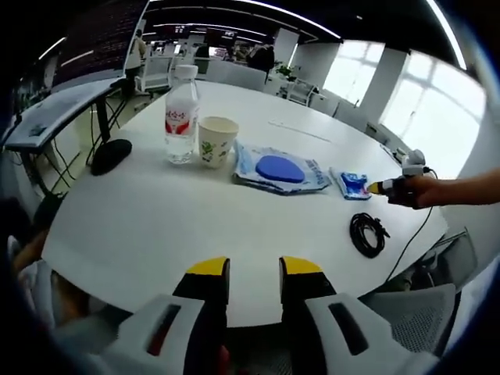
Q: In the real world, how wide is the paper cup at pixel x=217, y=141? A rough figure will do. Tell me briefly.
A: The paper cup at pixel x=217, y=141: about 6 centimeters.
